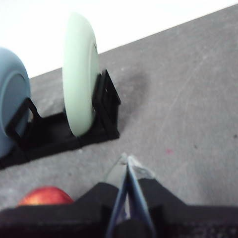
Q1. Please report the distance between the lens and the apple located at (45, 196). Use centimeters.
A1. The depth is 25.5 cm.

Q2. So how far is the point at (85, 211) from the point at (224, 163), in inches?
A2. That's roughly 10.1 in.

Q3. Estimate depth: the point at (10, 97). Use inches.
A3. Its depth is about 15.7 in.

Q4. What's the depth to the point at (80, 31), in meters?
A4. It's roughly 0.309 m from the lens.

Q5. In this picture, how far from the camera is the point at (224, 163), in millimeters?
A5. Looks like 270 mm.

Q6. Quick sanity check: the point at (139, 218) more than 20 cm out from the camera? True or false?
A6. False.

